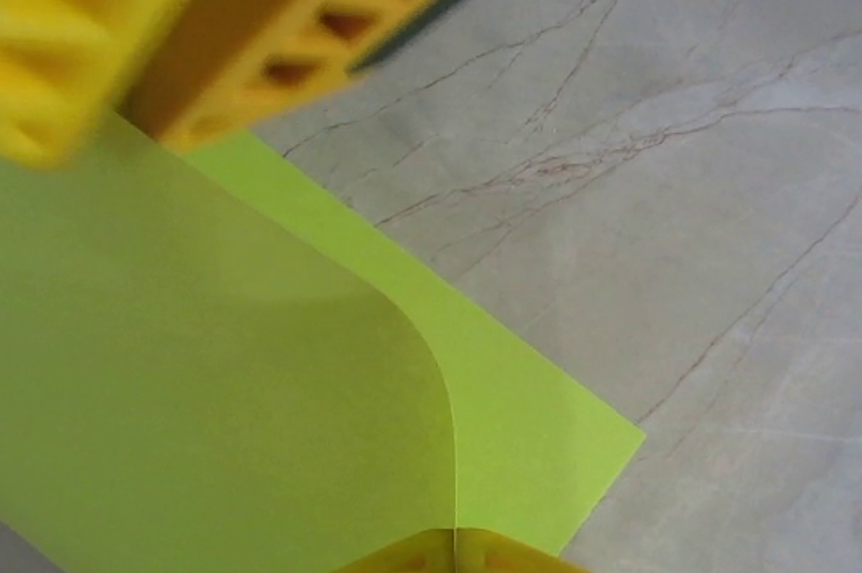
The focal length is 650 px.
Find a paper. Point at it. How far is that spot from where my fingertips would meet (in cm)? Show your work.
Where the fingertips would meet: at (455, 566), depth ≈ 9.3 cm
Paper: at (213, 398), depth ≈ 13.4 cm
Ahead = object depth - fingertip depth = 13.4 - 9.3 = 4.1 cm
Right of the fingertips ≈ -5.0 cm
Down from the fingertips ≈ -1.9 cm
Straight-line distance = sqrt(ahead^2 + right^2 + down^2) = sqrt(4.1^2 + (-5.0)^2 + (-1.9)^2) = 6.7 cm
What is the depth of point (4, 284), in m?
0.135
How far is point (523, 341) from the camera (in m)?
0.137
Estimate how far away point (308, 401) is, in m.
0.135
